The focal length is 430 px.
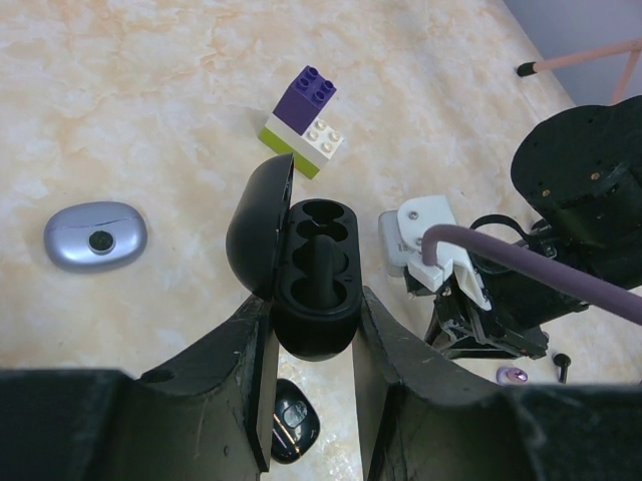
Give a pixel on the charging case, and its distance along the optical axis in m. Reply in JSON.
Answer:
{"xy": [318, 265], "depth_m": 0.115}

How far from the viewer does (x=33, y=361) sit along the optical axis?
0.862 feet

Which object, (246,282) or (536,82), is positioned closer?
(246,282)

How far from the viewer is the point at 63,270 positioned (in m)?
0.289

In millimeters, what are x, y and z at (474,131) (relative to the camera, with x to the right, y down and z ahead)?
(200, -141, 565)

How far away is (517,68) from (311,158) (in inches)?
18.55

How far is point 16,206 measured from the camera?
290 millimetres

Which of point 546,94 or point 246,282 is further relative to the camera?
point 546,94

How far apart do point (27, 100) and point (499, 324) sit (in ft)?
1.218

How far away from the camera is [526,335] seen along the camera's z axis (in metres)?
0.289

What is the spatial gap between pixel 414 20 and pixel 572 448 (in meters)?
0.662

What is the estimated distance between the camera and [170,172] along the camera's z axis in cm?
35.0

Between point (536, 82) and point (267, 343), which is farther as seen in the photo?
point (536, 82)

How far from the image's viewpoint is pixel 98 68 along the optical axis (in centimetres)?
35.6

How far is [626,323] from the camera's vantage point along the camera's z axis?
0.559 m

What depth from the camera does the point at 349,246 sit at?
13.0 centimetres

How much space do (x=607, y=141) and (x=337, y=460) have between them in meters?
0.274

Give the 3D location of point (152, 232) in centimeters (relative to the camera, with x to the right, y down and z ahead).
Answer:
(-12.8, -0.6, 32.6)
